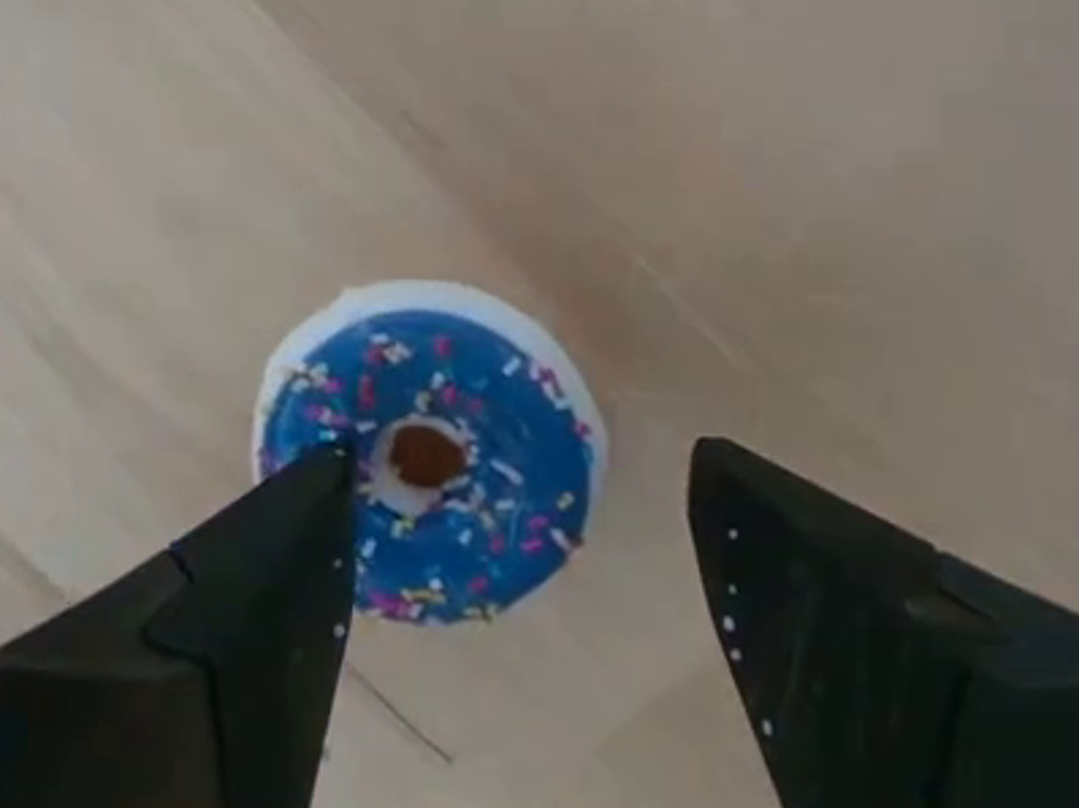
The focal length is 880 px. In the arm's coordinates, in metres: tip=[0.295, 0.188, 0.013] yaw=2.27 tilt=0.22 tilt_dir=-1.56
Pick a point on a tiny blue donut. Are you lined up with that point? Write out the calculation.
Tiny blue donut: at (421, 375)
Spot straight below the gripper: (543, 469)
Gap right in the picture: about -0.016 m
Gap up in the picture: about 0.012 m
Picture right, in the arm's axes = (cos(yaw), sin(yaw)) = (cos(2.27), sin(2.27)) = (-0.644, 0.765)
Picture up, in the arm's axes = (-sin(yaw), cos(yaw)) = (-0.765, -0.644)
Move = gap right * picture right + gap up * picture up = -0.016 * (-0.644, 0.765) + 0.012 * (-0.765, -0.644) = (0.001, -0.020) m
Goal = tip + move = (0.295, 0.188) + (0.001, -0.020) = (0.296, 0.168) m
Distance to move = sqrt(0.001^2 + (-0.020)^2) = 0.02002 m
Lined up (within 0.02 m)? 0.02002 >= 0.02, so no
